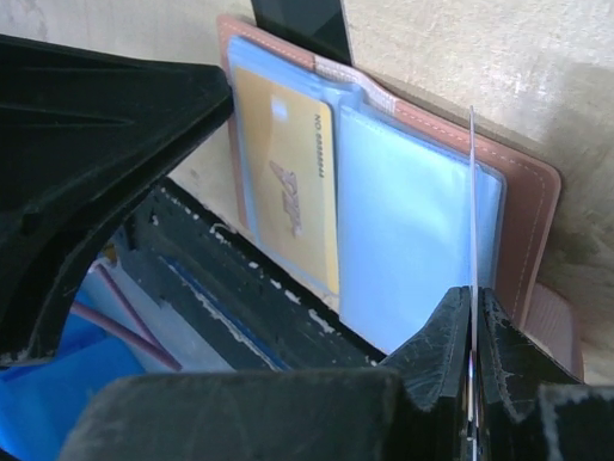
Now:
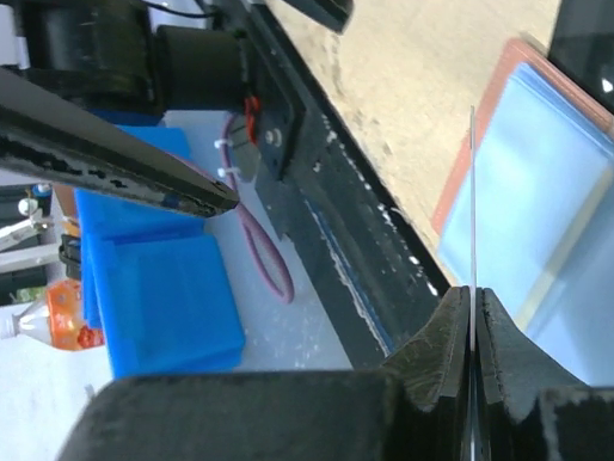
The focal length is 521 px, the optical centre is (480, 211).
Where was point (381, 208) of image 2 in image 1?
[212, 231]
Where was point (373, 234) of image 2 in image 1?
[218, 259]
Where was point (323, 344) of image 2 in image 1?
hidden
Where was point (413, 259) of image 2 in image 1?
[253, 264]
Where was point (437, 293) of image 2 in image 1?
[281, 285]
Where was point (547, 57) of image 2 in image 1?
[252, 24]
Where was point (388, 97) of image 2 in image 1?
hidden
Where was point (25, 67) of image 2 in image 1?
out of view
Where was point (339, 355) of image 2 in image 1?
hidden
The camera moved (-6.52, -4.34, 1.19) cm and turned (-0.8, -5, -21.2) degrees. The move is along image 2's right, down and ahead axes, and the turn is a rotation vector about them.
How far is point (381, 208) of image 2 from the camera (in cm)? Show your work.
In image 1: (212, 231)
Lens distortion: small
With the camera's turn undone = (212, 231) rotated by (0.8, 5, 21.2) degrees = (278, 137)
Shift in x = 278 - 381 = -103 px
Pixels from centre = 278 - 480 = -202 px
Depth = (focal length * move right - pixels from centre * move ahead) / shift = (521 * (-6.52) - (-202) * 1.19) / (-103) = (-3396.92 - (-240.38)) / (-103) = -3156.54 / (-103) = 30.6 cm
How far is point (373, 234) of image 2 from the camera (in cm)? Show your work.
In image 1: (218, 259)
Lens distortion: small
With the camera's turn undone = (218, 259) rotated by (0.8, 5, 21.2) degrees = (273, 164)
Shift in x = 273 - 373 = -100 px
Pixels from centre = 273 - 480 = -207 px
Depth = (focal length * move right - pixels from centre * move ahead) / shift = (521 * (-6.52) - (-207) * 1.19) / (-100) = (-3396.92 - (-246.33)) / (-100) = -3150.59 / (-100) = 31.5 cm
